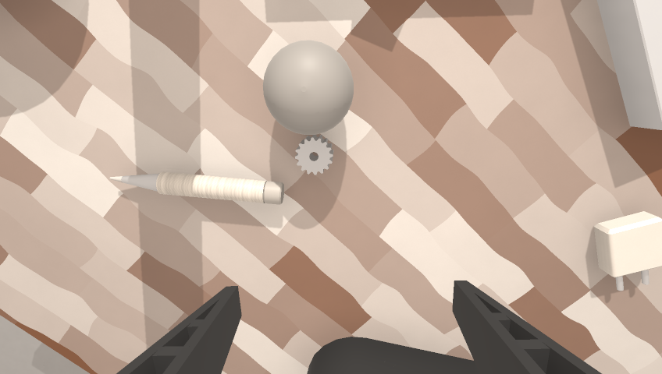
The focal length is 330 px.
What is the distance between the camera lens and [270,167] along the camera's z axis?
9.92 inches

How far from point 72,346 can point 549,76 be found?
0.46 metres

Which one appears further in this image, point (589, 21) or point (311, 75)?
point (589, 21)

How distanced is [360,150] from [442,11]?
107 millimetres

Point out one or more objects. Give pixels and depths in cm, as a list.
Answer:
- ball (308, 87): 18.0 cm
- marker (208, 187): 24.1 cm
- plug (629, 245): 24.3 cm
- gear (313, 160): 23.3 cm

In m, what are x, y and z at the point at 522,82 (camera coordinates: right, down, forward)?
(0.133, -0.072, 0.229)

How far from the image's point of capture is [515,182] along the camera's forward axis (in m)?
0.25

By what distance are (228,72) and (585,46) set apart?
0.802ft

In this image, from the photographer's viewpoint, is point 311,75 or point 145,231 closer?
point 311,75

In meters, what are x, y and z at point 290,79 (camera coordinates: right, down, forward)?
(-0.022, -0.059, 0.181)

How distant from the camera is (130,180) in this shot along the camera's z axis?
0.806 ft

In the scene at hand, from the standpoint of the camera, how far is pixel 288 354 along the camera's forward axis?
0.989 ft

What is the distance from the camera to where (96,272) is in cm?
28.3

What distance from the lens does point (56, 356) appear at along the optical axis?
54.42 inches

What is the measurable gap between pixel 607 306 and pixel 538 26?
235 millimetres

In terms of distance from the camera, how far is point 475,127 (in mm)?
239

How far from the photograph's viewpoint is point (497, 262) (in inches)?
10.57
